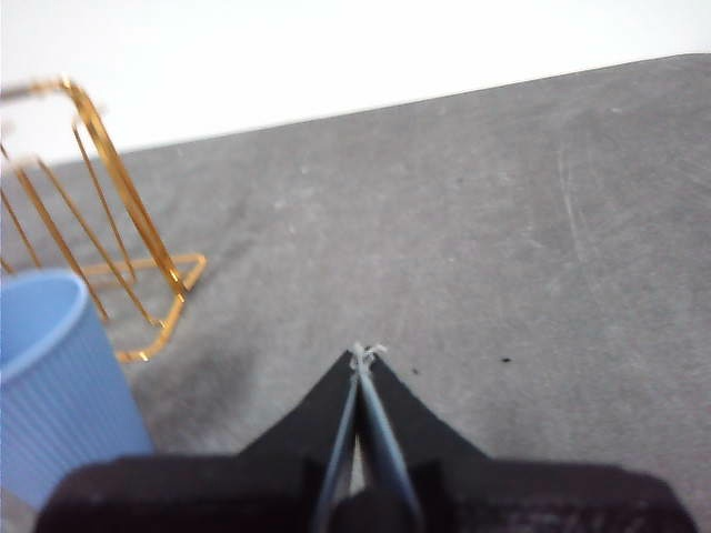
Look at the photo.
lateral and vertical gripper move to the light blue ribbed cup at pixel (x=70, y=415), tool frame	left: 12.8 centimeters; down: 6.8 centimeters
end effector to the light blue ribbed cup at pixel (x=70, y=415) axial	7.6 centimeters
